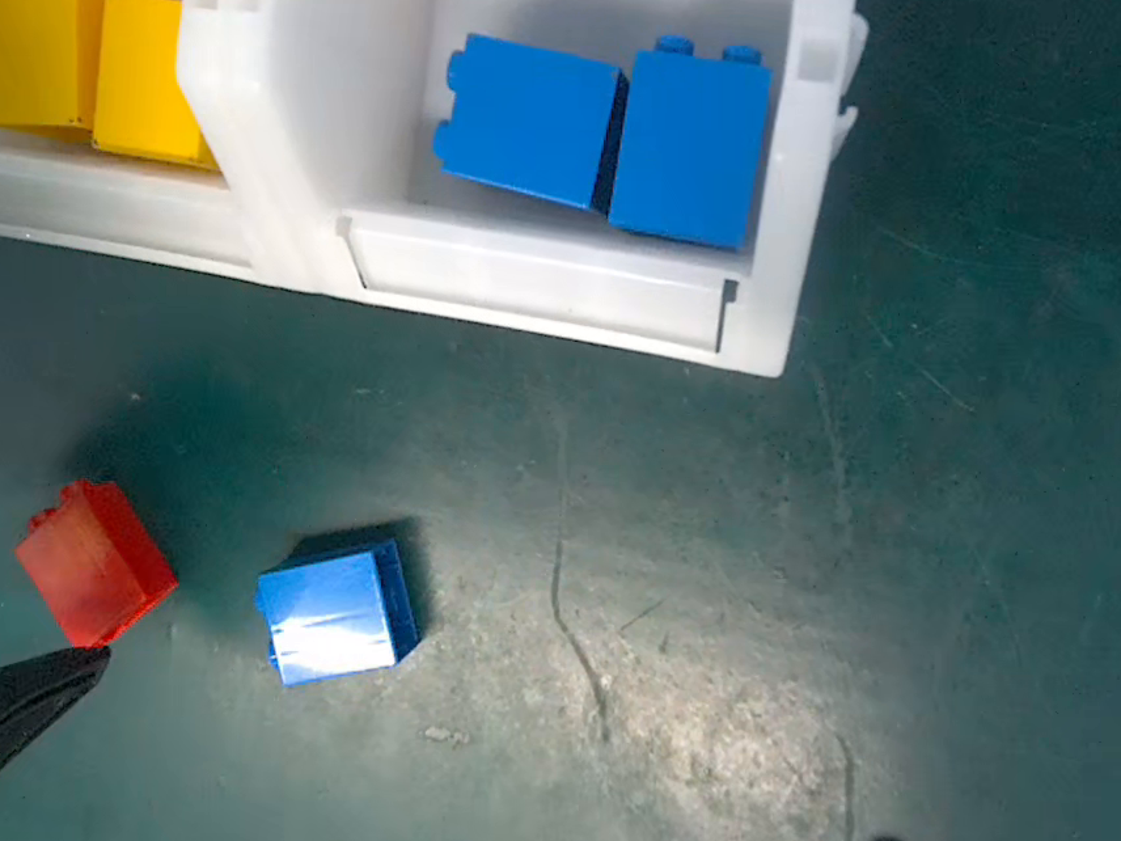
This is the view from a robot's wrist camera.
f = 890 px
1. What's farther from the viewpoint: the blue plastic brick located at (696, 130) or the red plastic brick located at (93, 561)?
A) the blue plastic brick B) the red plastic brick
B
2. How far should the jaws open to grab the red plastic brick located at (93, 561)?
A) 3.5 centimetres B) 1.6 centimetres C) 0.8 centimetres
A
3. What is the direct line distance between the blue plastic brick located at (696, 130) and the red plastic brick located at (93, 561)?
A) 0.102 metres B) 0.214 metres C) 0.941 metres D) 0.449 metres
B
